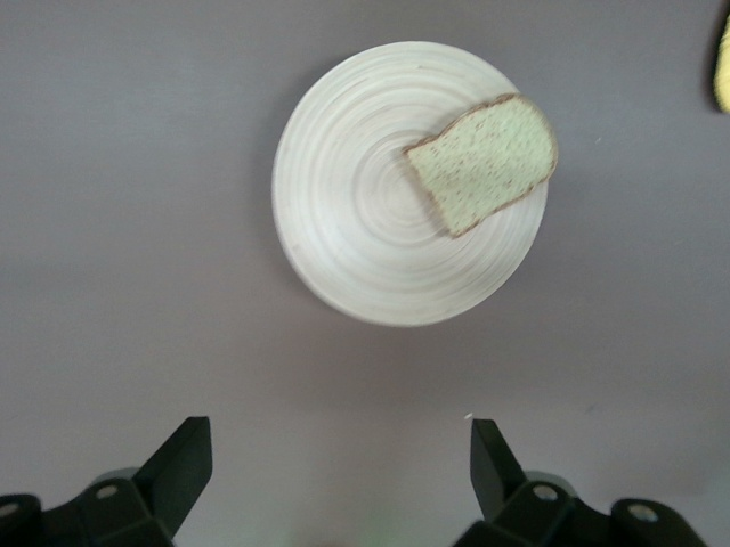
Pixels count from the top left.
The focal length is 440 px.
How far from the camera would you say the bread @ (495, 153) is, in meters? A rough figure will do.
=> 0.47
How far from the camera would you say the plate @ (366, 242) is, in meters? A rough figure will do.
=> 0.51
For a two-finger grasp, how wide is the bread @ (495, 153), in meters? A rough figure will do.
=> 0.14
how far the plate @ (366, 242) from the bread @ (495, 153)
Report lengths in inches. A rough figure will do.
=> 7
